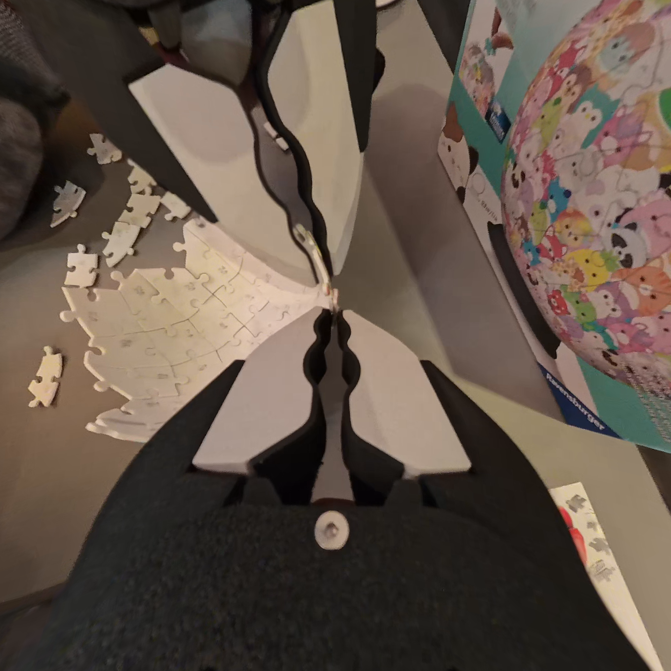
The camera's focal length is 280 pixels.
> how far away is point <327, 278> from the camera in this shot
~131mm.
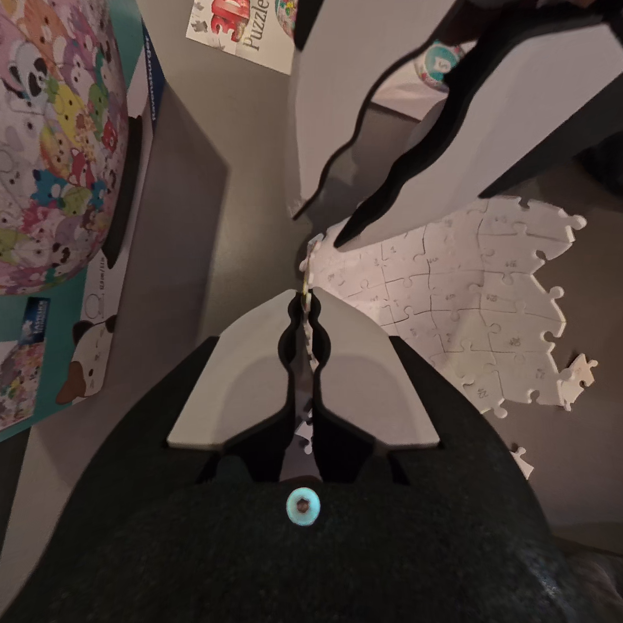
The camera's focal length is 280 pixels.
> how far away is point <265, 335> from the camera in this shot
~95mm.
